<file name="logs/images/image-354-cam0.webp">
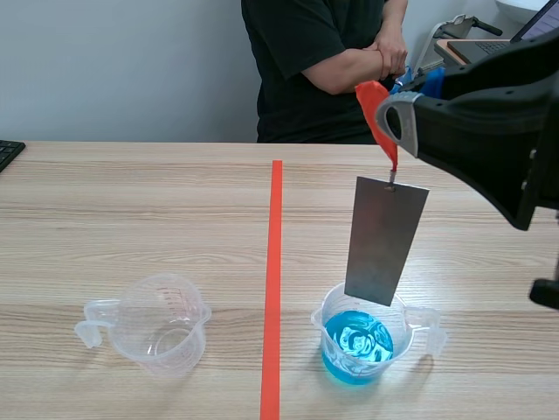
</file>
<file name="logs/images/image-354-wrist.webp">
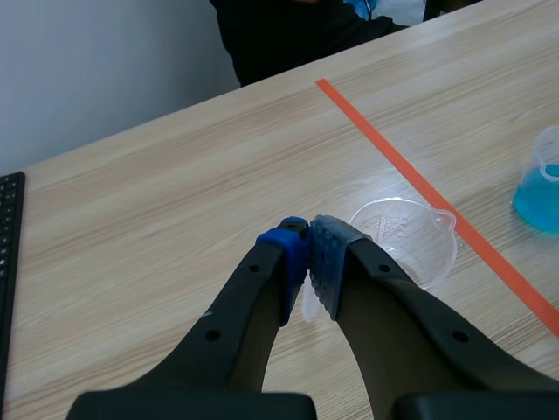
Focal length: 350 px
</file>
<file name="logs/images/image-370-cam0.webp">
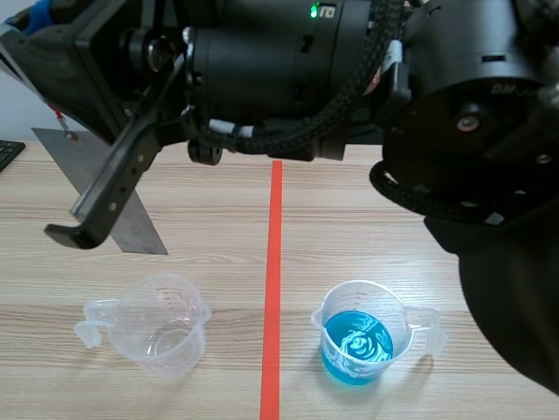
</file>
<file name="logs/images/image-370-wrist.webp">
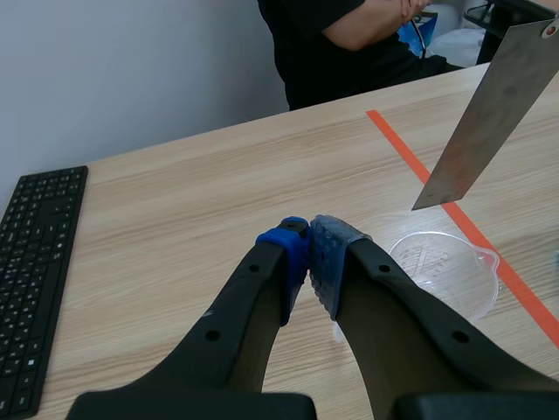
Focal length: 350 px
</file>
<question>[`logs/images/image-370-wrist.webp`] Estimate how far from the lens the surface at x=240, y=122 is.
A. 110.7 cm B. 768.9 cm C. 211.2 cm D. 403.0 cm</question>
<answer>A.</answer>
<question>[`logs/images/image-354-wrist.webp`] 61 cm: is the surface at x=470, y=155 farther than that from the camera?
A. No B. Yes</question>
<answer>A.</answer>
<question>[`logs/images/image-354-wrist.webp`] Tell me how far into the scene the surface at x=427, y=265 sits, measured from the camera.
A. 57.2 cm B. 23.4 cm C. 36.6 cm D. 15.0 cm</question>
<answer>C.</answer>
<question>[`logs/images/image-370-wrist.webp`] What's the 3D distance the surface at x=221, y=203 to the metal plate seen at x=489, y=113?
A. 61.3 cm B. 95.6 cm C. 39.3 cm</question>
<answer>C.</answer>
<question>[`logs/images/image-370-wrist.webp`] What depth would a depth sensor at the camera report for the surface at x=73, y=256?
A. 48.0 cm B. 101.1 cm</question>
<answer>A.</answer>
